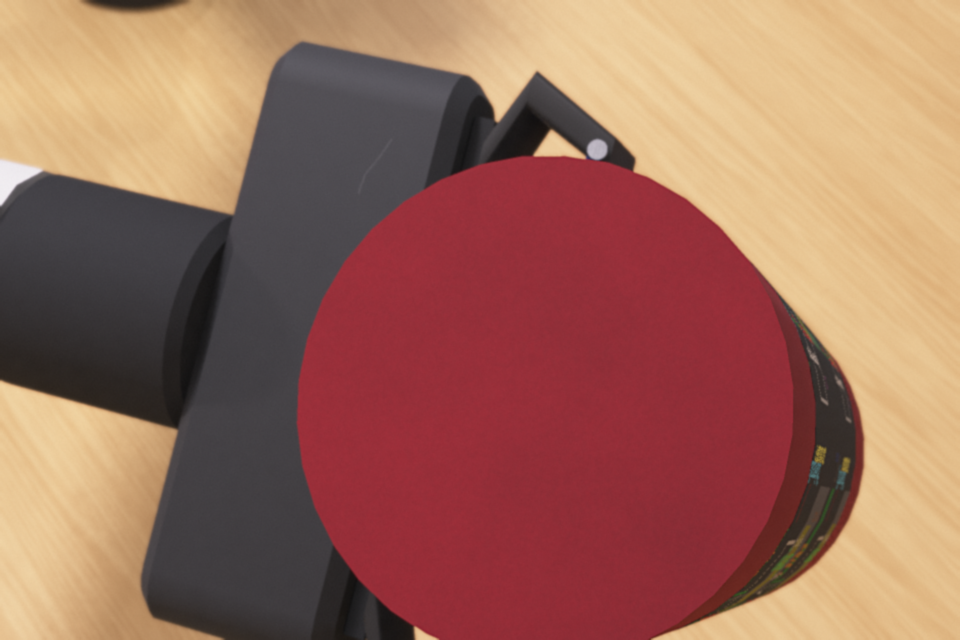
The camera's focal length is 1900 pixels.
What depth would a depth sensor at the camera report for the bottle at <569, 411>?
Approximately 28.2 centimetres.
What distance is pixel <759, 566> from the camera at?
Approximately 30.7 centimetres.
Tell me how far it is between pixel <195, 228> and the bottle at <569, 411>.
Approximately 18.5 centimetres.
